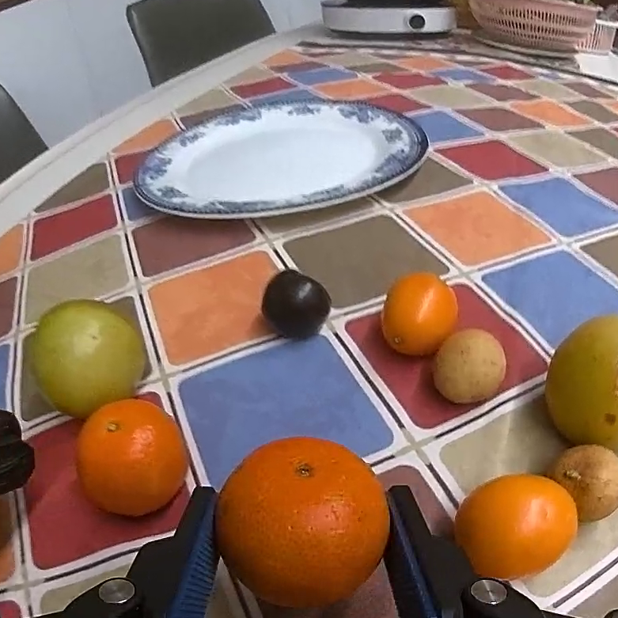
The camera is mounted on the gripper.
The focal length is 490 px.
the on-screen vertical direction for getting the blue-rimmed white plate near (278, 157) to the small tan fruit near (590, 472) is down
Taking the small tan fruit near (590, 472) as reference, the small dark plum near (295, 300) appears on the left side in the photo.
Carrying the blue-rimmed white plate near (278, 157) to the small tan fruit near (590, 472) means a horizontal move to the right in the frame.
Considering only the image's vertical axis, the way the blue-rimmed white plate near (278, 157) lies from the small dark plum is up.
